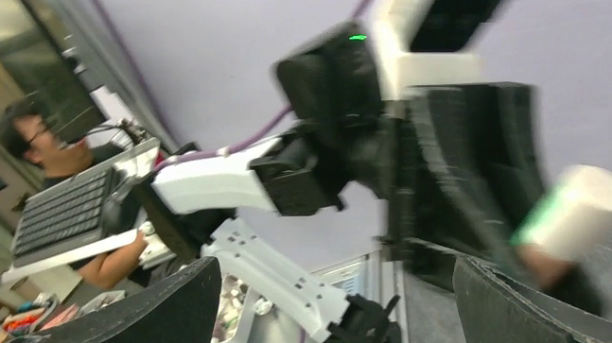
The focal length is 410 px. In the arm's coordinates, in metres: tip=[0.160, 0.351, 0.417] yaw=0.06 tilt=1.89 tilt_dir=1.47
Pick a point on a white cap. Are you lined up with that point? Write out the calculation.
White cap: at (578, 213)
Going straight down, the gripper lands: below the image
Error right in the image ≈ 0.086 m
Error up in the image ≈ 0.006 m
Image right, in the arm's axes = (cos(yaw), sin(yaw)) = (cos(0.06), sin(0.06)) = (0.998, 0.060)
Image up, in the arm's axes = (-sin(yaw), cos(yaw)) = (-0.060, 0.998)
Move = error right × image right + error up × image up = 0.086 × (0.998, 0.060) + 0.006 × (-0.060, 0.998) = (0.085, 0.011) m
Goal = tip + move = (0.160, 0.351) + (0.085, 0.011) = (0.245, 0.362) m
Distance to move = √(0.085² + 0.011²) = 0.086 m
Lined up (within 0.02 m)? 0.086 ≥ 0.02, so no
